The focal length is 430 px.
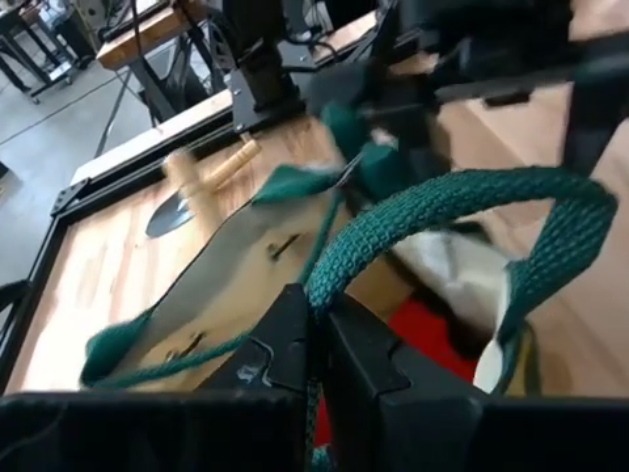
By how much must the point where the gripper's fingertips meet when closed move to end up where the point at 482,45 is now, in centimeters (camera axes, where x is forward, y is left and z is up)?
(8.6, -7.4, 10.5)

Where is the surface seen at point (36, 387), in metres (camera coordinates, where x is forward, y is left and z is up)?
(0.412, 0.289, -0.158)

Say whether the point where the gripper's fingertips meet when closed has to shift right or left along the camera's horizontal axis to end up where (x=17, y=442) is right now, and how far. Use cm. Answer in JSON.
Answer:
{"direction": "left", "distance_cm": 2.5}

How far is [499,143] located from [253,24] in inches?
11.51

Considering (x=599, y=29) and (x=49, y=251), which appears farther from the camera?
(x=49, y=251)

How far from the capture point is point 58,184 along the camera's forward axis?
3251 mm

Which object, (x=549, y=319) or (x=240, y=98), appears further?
(x=240, y=98)

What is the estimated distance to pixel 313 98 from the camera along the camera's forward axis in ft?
0.796

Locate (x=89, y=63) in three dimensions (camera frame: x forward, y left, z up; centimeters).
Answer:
(520.6, 289.6, 222.4)

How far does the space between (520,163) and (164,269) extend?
0.361 metres

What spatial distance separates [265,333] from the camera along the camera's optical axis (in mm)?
77

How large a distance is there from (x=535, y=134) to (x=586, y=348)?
0.641 ft

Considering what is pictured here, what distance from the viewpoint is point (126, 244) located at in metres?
0.524

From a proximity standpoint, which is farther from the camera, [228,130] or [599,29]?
[228,130]

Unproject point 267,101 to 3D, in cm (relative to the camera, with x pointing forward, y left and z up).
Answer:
(55.3, 6.2, 17.5)

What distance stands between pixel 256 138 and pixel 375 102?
1.195ft

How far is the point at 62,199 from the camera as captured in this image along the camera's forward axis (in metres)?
0.651

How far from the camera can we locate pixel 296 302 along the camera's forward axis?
0.308ft

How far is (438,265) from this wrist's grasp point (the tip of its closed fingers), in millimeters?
133

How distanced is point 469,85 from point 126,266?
16.75 inches

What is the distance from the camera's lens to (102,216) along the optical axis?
1.977ft

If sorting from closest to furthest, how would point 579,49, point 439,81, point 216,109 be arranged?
point 579,49, point 439,81, point 216,109

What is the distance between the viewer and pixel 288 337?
0.075m

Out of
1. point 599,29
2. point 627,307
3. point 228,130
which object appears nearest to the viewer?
point 627,307

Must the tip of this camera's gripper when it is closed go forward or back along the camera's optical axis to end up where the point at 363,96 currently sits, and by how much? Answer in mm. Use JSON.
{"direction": "forward", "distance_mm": 118}

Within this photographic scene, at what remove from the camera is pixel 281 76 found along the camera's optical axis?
540 millimetres

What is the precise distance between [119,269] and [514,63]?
45.6 cm
